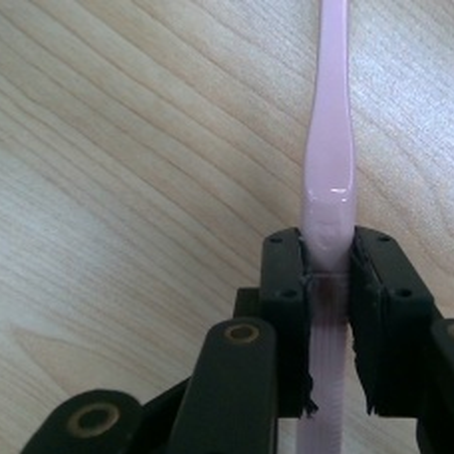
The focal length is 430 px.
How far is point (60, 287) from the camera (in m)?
0.155
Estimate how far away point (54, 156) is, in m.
0.148
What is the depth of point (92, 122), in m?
0.145
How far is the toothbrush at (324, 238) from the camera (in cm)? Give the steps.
Real size ≈ 1.1 cm
Edge pixels: (303, 238), (351, 239)
Size in pixels = √((351 - 303)² + (239 - 238)²) = 48 px
Depth = focal length · real size / size in pixels = 430 · 1.1 / 48 = 9.9 cm
